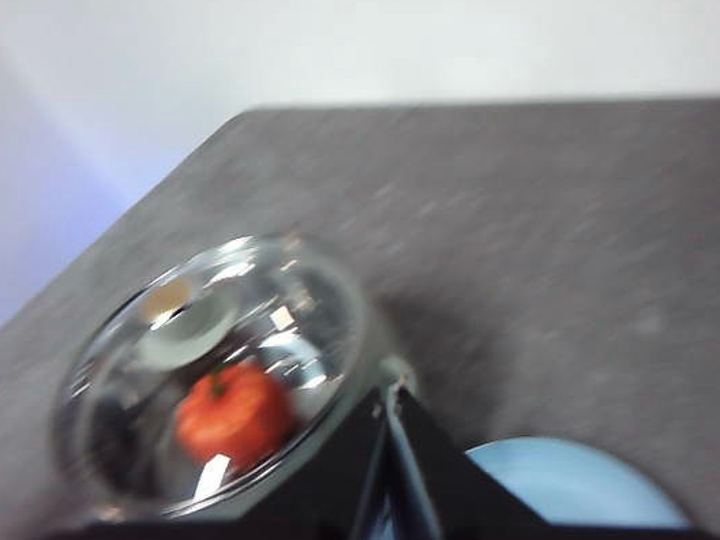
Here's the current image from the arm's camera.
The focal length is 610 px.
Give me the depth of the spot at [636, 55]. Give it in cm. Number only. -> 66.9
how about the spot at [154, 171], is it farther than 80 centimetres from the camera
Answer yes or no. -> yes
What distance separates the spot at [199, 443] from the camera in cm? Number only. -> 42.3
